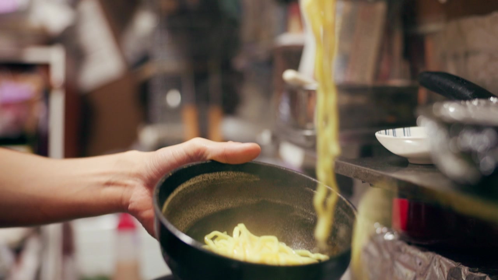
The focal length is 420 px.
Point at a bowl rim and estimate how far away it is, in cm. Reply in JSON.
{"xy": [200, 245], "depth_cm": 38.0}
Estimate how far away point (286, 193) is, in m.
0.518
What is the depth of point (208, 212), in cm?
52.8
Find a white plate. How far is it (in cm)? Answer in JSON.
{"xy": [407, 143], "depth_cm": 48.5}
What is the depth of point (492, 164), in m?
0.328
